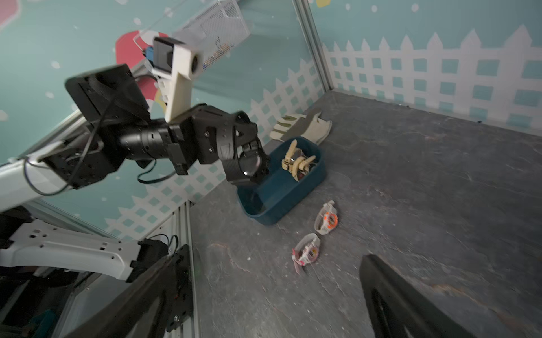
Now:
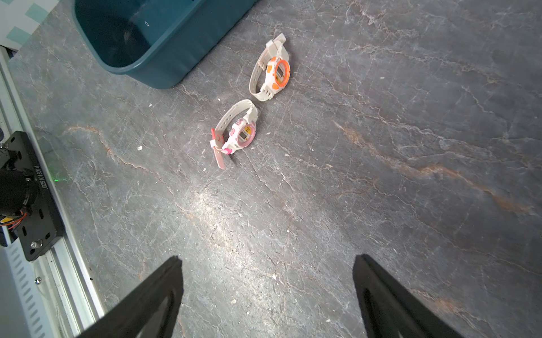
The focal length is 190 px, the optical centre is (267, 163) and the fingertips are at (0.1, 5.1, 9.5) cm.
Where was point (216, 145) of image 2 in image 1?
[295, 258]
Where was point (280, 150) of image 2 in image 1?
[334, 266]
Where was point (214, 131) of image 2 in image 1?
[294, 250]
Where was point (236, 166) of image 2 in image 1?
[306, 275]
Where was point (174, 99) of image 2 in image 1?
[271, 231]
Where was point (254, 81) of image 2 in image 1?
[317, 223]
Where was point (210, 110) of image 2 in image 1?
[291, 238]
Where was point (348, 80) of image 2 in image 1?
[373, 225]
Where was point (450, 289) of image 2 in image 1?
out of view
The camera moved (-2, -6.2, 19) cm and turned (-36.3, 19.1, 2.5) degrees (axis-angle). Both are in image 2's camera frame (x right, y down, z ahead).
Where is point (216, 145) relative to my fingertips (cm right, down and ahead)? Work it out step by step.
In image 1: (295, 258)
Lens distortion: small, but non-square pixels can throw off triangulation
Estimated depth: about 21.4 cm
Right of the camera = (x - centre x) * depth / focal length = (216 - 267) * 21.4 / 190 = -5.7 cm
Down from the camera = (y - centre y) * depth / focal length = (145 - 163) * 21.4 / 190 = -2.0 cm
From the fingertips = (right, down, depth) - fingertips = (-5.7, -2.0, 21.4) - (0.1, 5.1, 9.5) = (-5.8, -7.1, 11.9) cm
Would the fingertips close on that exact spot? no
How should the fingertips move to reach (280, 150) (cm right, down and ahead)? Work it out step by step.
In image 1: (334, 266)
Lens distortion: small, but non-square pixels can throw off triangulation
Estimated depth: about 22.0 cm
Right of the camera = (x - centre x) * depth / focal length = (280 - 267) * 22.0 / 190 = 1.5 cm
Down from the camera = (y - centre y) * depth / focal length = (150 - 163) * 22.0 / 190 = -1.5 cm
From the fingertips = (right, down, depth) - fingertips = (1.5, -1.5, 22.0) - (0.1, 5.1, 9.5) = (1.4, -6.6, 12.5) cm
Would the fingertips close on that exact spot? no
